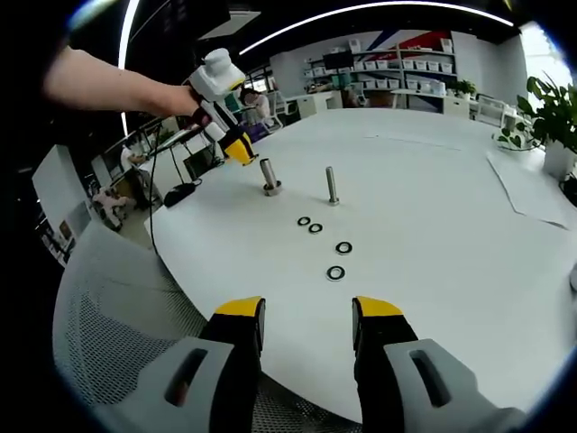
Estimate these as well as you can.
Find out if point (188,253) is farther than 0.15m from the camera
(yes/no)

yes

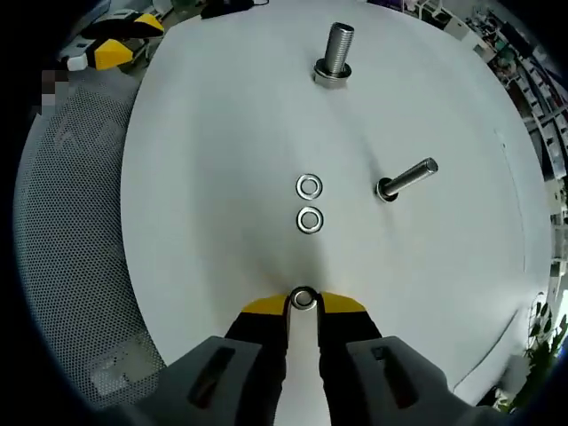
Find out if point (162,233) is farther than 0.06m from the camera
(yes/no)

yes

